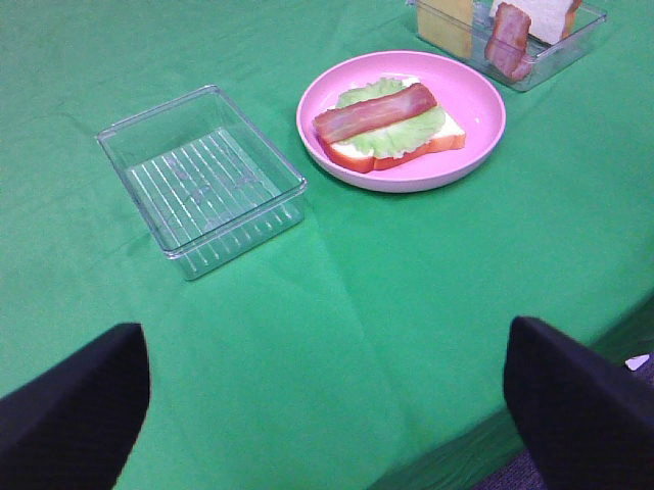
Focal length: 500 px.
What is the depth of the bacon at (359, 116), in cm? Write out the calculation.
True size ≈ 12.5 cm
Edges: (316, 131), (430, 94)
Size in pixels = √((430 − 316)² + (131 − 94)²) = 120 px
Distance from the camera = focal length × true size / size in pixels = 500 × 12.5 / 120 = 52.1 cm
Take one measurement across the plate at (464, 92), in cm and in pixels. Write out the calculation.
True size ≈ 20.8 cm
Edges: (296, 121), (505, 121)
Size in pixels = 505 − 296 = 209 px
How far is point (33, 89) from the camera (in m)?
0.649
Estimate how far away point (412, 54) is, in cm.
57.8
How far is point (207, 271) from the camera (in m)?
0.438
